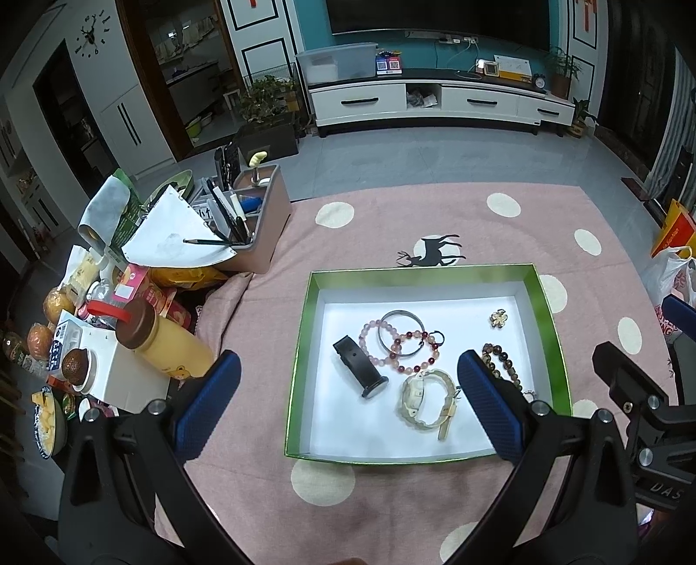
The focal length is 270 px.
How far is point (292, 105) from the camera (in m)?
1.554
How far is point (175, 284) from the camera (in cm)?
32.7
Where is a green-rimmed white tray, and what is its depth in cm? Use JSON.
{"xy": [305, 330], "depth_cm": 27.9}
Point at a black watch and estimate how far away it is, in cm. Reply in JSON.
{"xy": [359, 367], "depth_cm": 25.8}
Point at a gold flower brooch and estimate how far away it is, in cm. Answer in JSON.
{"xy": [497, 317], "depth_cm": 30.0}
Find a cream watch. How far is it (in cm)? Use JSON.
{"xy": [429, 402], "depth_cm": 26.7}
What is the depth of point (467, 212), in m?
0.439
